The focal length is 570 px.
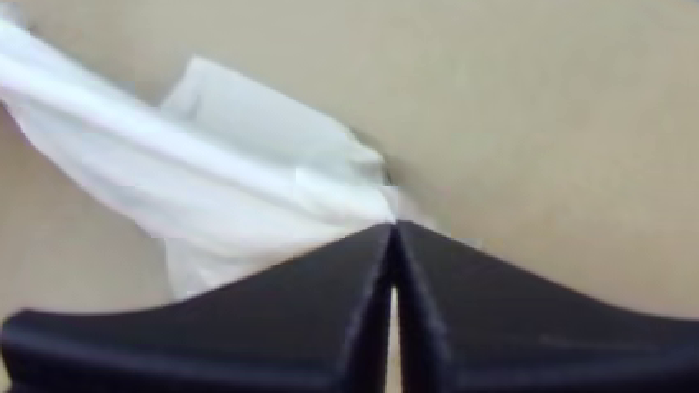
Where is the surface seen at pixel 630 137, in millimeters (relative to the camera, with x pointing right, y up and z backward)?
(195, 36, -359)

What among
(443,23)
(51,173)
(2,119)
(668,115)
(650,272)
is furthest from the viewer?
(2,119)

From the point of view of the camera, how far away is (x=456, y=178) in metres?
0.387

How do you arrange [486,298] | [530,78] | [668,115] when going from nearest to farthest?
[486,298] < [668,115] < [530,78]

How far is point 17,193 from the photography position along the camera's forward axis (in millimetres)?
506

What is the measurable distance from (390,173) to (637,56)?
0.209m

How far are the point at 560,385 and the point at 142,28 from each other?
0.591m

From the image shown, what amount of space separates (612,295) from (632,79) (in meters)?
0.164

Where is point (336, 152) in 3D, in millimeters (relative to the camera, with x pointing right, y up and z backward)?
(-10, 33, -419)

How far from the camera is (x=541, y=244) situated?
0.351 m

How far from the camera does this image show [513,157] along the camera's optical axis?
0.381 m

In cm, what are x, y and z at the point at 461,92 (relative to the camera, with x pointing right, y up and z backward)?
(8.4, 7.7, -41.3)

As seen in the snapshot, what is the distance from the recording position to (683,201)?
331 millimetres

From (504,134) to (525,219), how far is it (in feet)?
0.221

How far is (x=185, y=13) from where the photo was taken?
0.538 metres

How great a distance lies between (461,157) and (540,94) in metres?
0.076

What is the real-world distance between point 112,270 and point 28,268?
0.350 ft

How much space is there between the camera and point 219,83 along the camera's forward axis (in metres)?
0.480

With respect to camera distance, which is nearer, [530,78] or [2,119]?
[530,78]

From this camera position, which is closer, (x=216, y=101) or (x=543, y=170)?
(x=543, y=170)

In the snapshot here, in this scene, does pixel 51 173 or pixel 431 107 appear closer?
pixel 431 107

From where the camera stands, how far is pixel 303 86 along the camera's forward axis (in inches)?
18.00

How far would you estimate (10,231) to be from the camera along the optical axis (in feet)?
1.602
